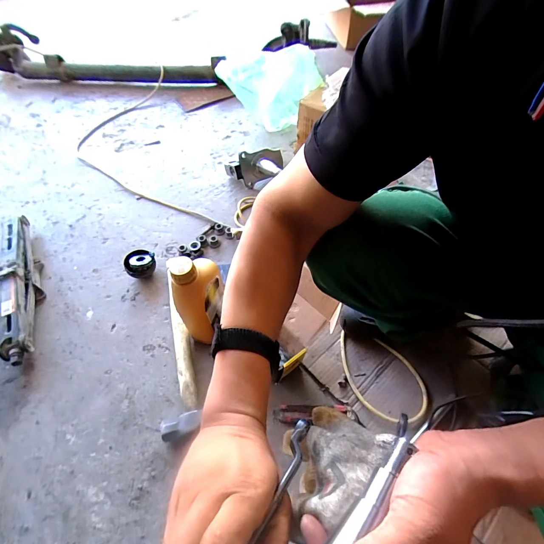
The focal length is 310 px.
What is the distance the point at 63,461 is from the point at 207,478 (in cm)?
51.0

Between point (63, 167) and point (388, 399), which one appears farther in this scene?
point (63, 167)

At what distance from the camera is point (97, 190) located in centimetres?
94.3

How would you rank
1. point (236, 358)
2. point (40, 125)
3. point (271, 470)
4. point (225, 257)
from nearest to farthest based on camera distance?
point (271, 470) < point (236, 358) < point (225, 257) < point (40, 125)

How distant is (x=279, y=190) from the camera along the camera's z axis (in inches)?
12.82

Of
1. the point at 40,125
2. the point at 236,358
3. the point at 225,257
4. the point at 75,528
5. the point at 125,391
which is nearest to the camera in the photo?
the point at 236,358

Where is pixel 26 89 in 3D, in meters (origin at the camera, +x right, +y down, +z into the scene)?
(-1.005, -0.750, 1.277)

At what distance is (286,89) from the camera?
95.9 cm

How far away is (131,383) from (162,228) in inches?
16.38

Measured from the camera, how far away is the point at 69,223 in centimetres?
87.1

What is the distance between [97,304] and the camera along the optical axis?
0.73 metres

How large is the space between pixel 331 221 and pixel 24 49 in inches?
66.22

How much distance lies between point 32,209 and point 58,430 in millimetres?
640

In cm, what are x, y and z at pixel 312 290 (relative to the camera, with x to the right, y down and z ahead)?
(7.9, 3.6, 60.9)

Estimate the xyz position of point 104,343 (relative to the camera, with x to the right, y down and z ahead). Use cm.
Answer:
(-36.3, 15.5, 67.5)

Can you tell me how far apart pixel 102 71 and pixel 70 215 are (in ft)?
2.87

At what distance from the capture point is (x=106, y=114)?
3.865ft

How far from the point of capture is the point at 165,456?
552 millimetres

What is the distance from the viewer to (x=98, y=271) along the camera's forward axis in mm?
780

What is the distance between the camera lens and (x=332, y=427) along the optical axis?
0.31 meters

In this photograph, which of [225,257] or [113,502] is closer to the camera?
[113,502]

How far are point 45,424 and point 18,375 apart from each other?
126 millimetres
